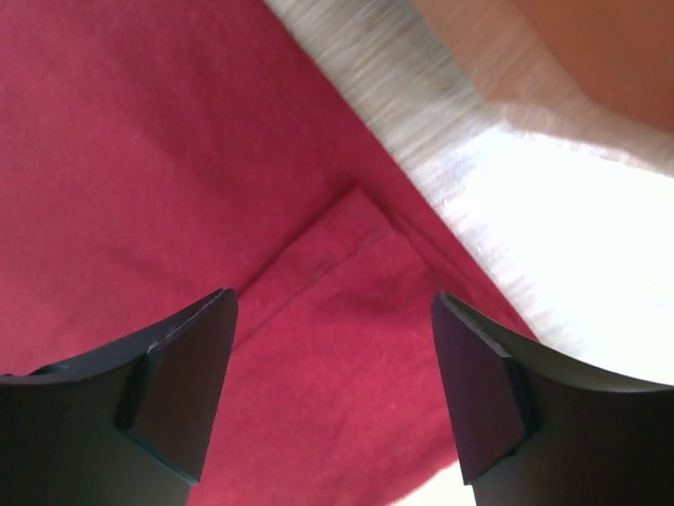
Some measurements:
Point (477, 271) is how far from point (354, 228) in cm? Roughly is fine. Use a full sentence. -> The distance separating point (354, 228) and point (477, 271) is roughly 7 centimeters.
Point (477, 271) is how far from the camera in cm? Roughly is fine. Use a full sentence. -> Point (477, 271) appears at a camera distance of 21 centimeters.
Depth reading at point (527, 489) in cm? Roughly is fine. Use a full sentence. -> The distance between the lens and point (527, 489) is 8 centimeters.
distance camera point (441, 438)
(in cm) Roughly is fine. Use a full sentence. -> Point (441, 438) sits 24 centimeters from the camera.
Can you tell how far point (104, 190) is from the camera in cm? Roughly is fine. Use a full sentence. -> The camera sees point (104, 190) at a depth of 21 centimeters.
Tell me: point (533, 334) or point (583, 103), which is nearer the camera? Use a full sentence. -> In the comparison between point (533, 334) and point (583, 103), the closer to the camera is point (583, 103).
